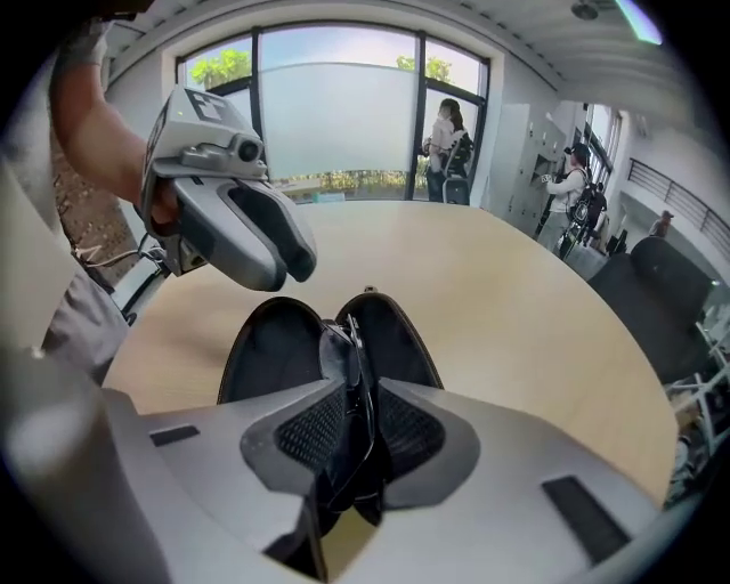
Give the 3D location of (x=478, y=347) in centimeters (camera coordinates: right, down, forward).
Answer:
(12.8, 5.7, 16.7)

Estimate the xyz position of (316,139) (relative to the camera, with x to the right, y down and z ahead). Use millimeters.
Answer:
(-502, -1680, 1452)

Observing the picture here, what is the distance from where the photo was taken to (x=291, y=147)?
1.456m

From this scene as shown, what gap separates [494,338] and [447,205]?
0.596 meters

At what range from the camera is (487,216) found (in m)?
0.529

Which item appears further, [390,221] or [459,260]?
[390,221]

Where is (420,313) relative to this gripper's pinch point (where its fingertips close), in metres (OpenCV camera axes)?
(0.077, -0.031, 0.097)

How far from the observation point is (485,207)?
1.752m

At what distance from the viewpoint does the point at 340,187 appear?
187.5 centimetres

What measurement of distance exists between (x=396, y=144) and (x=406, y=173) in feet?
1.223

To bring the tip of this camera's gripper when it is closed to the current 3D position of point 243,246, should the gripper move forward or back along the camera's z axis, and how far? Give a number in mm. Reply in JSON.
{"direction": "back", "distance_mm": 29}

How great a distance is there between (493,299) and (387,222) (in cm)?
29.7

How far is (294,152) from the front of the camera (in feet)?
4.916

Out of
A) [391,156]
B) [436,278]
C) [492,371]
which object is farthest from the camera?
[391,156]

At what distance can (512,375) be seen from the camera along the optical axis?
5.47 inches

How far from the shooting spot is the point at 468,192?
1.410m

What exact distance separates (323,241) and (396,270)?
6.50 inches

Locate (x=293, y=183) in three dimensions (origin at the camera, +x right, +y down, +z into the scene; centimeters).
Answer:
(-58.4, -94.8, 124.6)

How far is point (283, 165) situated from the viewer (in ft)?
5.170

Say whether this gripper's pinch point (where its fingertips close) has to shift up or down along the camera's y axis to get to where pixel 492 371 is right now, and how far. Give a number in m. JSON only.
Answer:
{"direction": "down", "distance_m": 0.025}

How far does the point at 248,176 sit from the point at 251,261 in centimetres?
12.1

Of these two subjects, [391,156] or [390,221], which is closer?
[390,221]

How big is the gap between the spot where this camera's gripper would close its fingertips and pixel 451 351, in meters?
0.115

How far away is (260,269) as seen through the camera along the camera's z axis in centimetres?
8.2

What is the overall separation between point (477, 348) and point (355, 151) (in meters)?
2.215

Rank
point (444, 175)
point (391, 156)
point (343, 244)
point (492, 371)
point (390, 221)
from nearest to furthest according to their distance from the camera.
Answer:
point (492, 371), point (343, 244), point (390, 221), point (444, 175), point (391, 156)

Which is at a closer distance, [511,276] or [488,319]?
[488,319]
